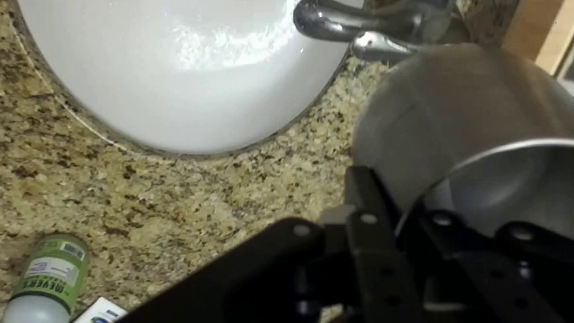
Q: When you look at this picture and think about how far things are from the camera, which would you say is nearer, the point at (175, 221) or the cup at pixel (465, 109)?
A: The cup at pixel (465, 109)
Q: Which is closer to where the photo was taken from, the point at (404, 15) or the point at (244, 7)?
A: The point at (404, 15)
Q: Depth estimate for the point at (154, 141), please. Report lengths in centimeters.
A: About 57.4 centimeters
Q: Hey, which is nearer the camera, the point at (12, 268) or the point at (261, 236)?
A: The point at (261, 236)
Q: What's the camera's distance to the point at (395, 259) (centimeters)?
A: About 10.2 centimeters
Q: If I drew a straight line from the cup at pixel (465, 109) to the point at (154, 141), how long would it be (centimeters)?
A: About 48.6 centimeters
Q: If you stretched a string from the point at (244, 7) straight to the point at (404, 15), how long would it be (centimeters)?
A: About 22.3 centimeters
